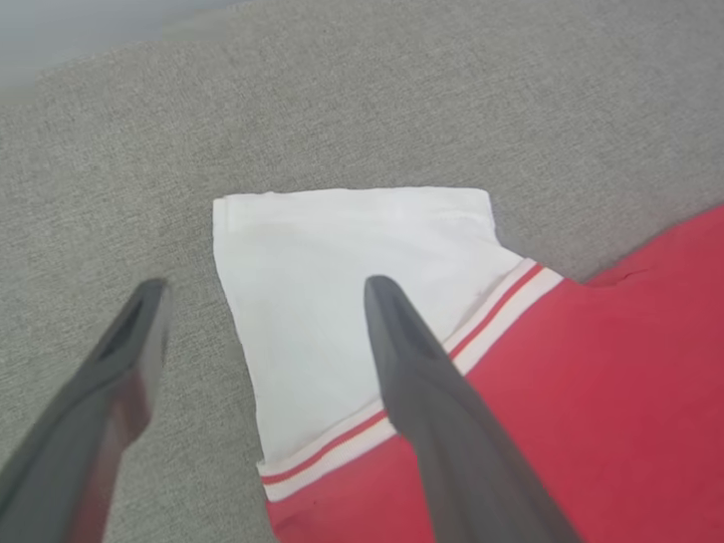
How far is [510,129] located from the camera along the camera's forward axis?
282 millimetres

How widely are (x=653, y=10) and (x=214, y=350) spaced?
34.7cm

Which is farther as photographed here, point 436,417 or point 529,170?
point 529,170

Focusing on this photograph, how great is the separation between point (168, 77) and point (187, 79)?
0.011 m

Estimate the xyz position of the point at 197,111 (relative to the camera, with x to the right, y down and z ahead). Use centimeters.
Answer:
(-8.8, -8.7, 25.1)

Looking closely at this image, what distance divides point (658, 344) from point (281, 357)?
192 mm

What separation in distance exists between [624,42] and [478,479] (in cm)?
33.7

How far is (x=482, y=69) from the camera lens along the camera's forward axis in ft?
0.952

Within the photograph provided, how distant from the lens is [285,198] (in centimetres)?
24.1

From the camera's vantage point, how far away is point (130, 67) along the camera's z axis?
25.2 cm

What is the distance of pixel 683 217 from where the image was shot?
0.961 feet

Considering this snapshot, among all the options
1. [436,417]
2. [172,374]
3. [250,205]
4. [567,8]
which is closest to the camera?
[436,417]

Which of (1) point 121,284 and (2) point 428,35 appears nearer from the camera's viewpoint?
(1) point 121,284

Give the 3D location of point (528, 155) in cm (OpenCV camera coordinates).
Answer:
(9.0, -6.4, 27.9)

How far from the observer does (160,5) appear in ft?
1.246

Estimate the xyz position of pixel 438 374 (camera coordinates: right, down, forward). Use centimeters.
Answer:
(1.2, 1.6, 8.1)

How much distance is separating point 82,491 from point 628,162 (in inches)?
12.25

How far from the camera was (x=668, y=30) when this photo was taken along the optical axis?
1.079ft

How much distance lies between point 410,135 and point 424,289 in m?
0.086

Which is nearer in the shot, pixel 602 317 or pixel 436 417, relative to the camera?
pixel 436 417

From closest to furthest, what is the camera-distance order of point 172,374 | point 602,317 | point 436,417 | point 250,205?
1. point 436,417
2. point 172,374
3. point 250,205
4. point 602,317

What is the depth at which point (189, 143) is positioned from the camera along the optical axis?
24.4cm

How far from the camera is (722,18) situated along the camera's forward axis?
344 millimetres
